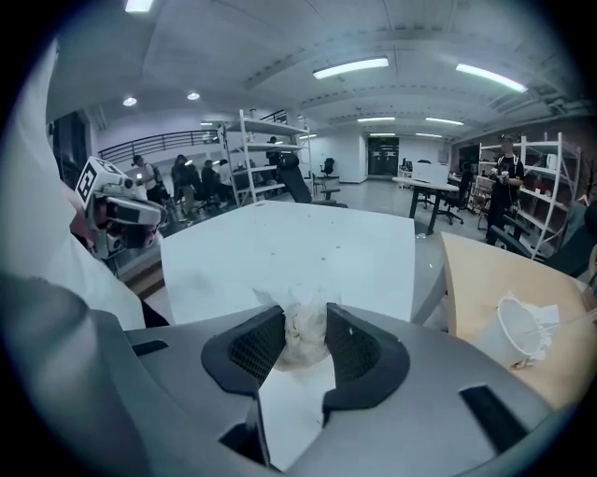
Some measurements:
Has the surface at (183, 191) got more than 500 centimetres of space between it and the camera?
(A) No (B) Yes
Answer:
(A)
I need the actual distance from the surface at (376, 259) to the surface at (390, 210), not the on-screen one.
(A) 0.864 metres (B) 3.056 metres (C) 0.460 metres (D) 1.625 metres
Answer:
(B)
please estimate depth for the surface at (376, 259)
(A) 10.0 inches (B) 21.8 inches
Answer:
(A)
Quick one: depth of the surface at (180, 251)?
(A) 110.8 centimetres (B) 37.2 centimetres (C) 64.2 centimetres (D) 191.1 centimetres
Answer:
(B)
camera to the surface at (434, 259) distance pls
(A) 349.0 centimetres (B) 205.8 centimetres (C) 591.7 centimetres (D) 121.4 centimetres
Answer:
(D)
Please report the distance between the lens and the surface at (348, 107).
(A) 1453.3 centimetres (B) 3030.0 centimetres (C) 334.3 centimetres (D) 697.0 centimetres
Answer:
(C)
